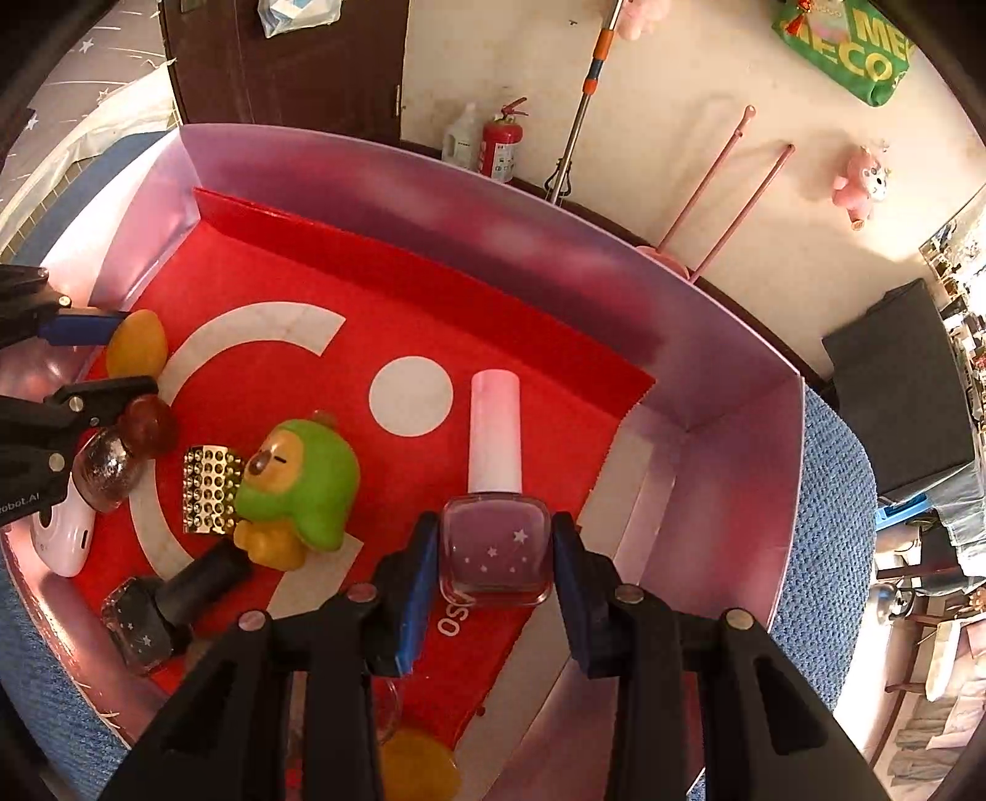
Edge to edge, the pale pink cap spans 1.7cm.
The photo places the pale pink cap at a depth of 12.5cm.
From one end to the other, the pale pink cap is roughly 4.1cm.
